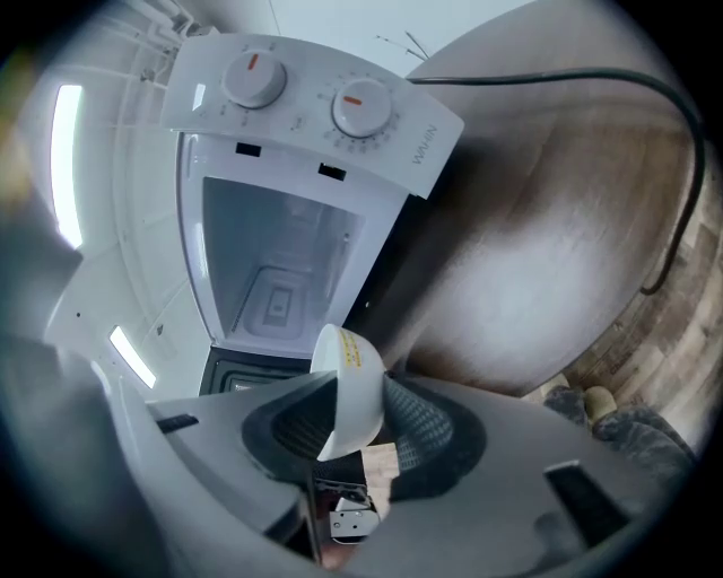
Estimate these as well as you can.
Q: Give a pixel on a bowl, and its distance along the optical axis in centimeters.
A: (x=353, y=378), 8.2cm
